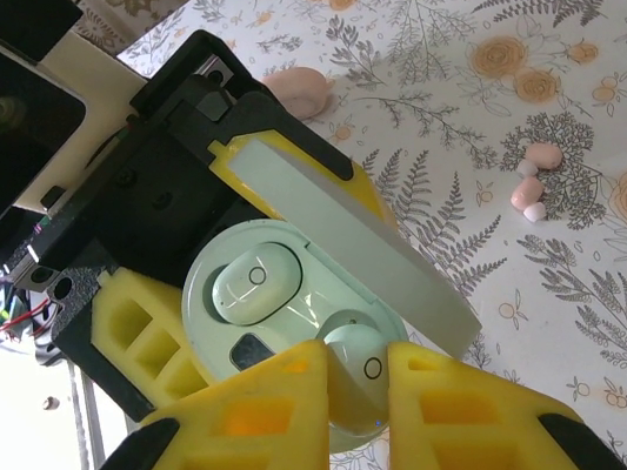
<question>Which direction, as seen by the camera, would carry the whitish earbud located at <260, 280> away from the pink pebble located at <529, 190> rather than toward it: right or left?</question>
<answer>left</answer>
<question>For a grab at the centre of this view, which way would the grab be too far relative to the pink pebble, right or left?</question>
<answer>left</answer>
<question>Suppose a laser rangefinder on the camera measures both. Which reflection returns sooner, the pink pebble or the whitish earbud located at <260, 280>?</question>
<answer>the whitish earbud</answer>
<question>Trimming the picture strip by strip from its bottom, does the whitish earbud located at <260, 280> survive longer than the pink pebble?</question>
<answer>no</answer>
<question>If a sonar at the camera pinged, whose echo would come back last, the whitish earbud located at <260, 280> or the pink pebble?</question>
<answer>the pink pebble</answer>
